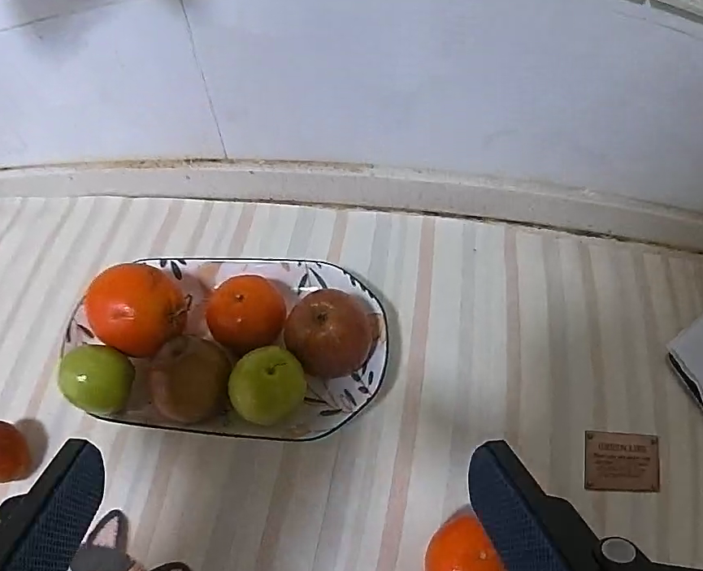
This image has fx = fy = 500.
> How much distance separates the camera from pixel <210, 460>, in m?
0.352 meters
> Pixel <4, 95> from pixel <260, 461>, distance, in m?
0.447 meters
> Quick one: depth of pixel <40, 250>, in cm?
47.7 centimeters
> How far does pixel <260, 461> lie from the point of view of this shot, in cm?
35.2 centimeters
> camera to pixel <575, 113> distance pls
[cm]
37.6 centimeters
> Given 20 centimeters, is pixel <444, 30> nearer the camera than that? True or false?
False
